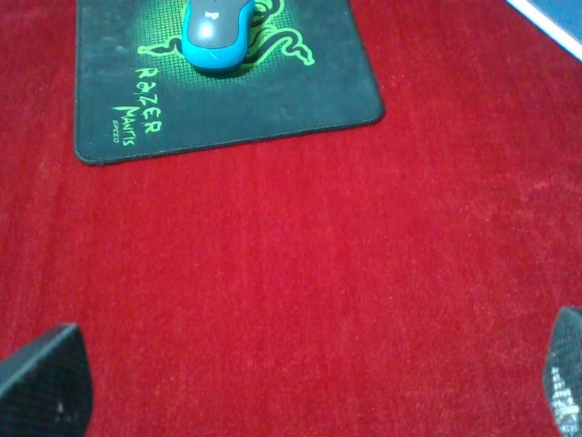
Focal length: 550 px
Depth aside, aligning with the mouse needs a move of 0.067 metres left and 0.046 metres up.
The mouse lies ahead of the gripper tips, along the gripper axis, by 0.375 metres.
